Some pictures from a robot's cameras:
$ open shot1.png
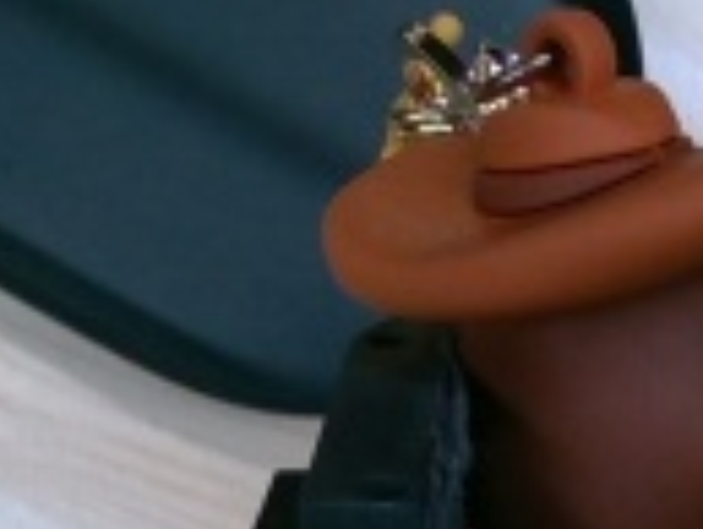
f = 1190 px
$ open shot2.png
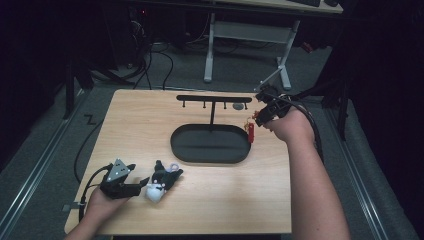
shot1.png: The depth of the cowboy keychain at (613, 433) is 8 cm.
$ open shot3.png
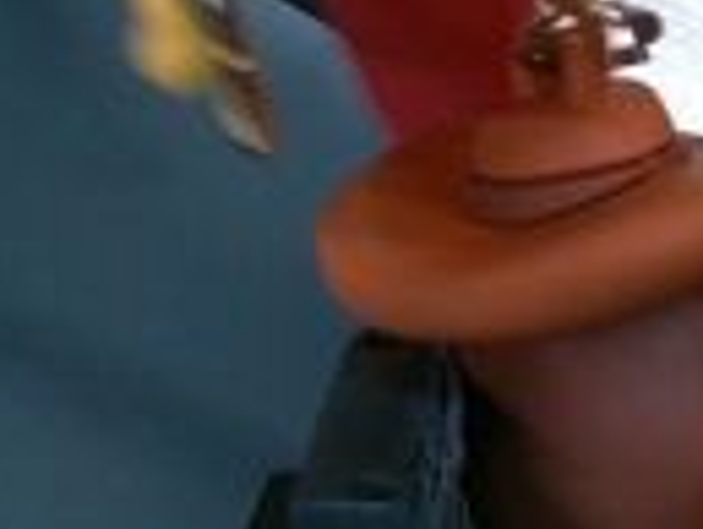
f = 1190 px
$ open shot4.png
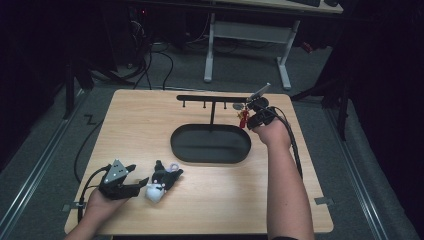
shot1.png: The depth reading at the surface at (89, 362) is 31 cm.
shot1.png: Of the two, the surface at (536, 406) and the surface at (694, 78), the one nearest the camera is the surface at (536, 406).
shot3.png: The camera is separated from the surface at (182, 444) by 22 cm.
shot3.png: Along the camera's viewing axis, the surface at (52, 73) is 23 cm out.
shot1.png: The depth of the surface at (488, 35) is 31 cm.
